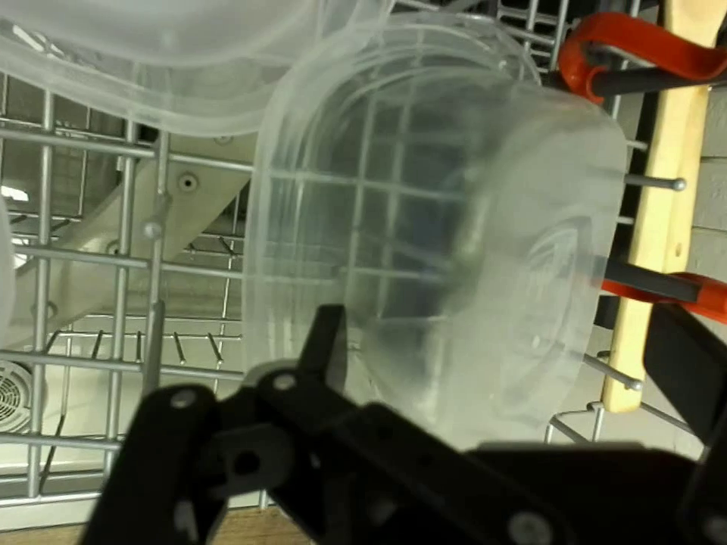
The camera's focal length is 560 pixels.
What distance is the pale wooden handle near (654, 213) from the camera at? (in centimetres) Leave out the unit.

28.5

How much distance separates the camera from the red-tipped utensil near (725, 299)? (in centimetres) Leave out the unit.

18.9

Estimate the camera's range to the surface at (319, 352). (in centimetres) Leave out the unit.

12.9

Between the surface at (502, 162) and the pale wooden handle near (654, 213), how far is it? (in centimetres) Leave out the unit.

17.3

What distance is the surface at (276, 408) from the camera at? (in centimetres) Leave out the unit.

10.9

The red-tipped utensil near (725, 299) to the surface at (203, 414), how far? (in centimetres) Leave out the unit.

17.9

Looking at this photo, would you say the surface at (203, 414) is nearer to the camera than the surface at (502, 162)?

Yes.

